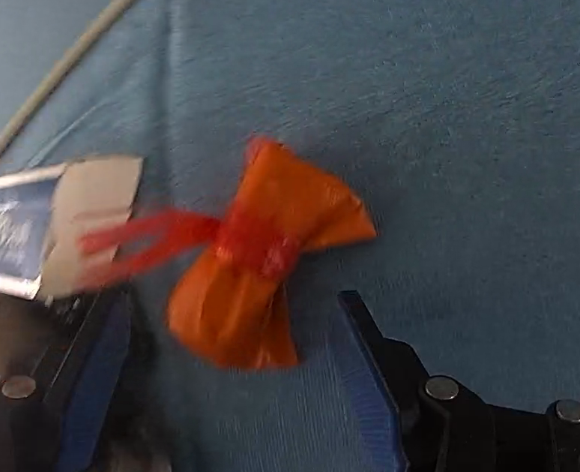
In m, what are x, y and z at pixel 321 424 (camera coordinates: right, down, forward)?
(0.012, 0.063, 0.146)

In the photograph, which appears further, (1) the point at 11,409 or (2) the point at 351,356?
(2) the point at 351,356

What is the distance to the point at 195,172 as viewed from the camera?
19.2 centimetres

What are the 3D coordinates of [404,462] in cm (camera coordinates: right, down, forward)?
(2.1, 4.0, 7.2)

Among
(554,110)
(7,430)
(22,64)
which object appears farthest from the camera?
(22,64)

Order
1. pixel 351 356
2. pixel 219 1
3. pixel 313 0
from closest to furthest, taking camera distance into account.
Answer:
pixel 351 356 < pixel 313 0 < pixel 219 1

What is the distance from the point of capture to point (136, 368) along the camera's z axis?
0.606 feet

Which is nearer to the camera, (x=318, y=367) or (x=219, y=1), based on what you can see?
(x=318, y=367)

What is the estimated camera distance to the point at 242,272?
0.460 feet

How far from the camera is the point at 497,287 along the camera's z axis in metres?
0.131

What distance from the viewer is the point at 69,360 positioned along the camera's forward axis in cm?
8.2

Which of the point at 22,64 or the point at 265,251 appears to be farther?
the point at 22,64

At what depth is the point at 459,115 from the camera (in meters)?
0.145

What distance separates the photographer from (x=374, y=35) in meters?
0.166

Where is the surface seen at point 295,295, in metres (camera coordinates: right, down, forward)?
(0.002, 0.021, 0.160)

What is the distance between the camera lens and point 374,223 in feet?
0.500

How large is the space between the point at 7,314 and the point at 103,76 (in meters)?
0.151

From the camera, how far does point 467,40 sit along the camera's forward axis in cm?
14.8

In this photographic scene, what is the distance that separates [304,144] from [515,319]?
0.320 ft

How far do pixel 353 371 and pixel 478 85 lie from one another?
0.104m

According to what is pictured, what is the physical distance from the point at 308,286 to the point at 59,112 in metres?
0.199

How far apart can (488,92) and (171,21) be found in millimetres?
168

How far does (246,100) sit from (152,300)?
94mm
